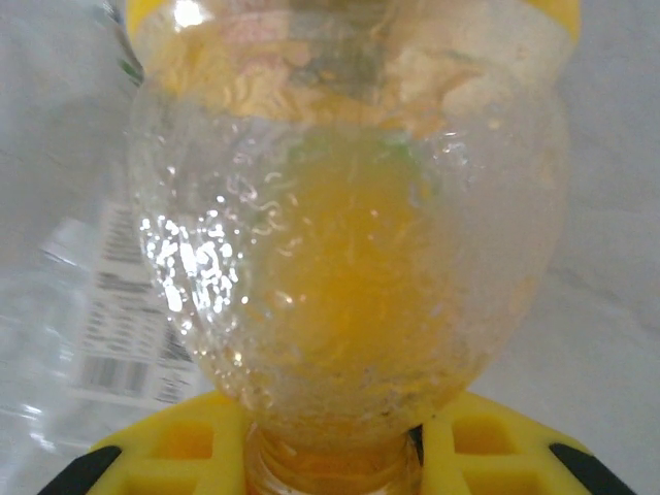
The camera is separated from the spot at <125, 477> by 5.5 cm.
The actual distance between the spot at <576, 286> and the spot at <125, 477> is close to 20.4 cm.
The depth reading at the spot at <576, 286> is 19.4 cm.
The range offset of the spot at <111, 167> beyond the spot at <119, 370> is 8.5 cm.
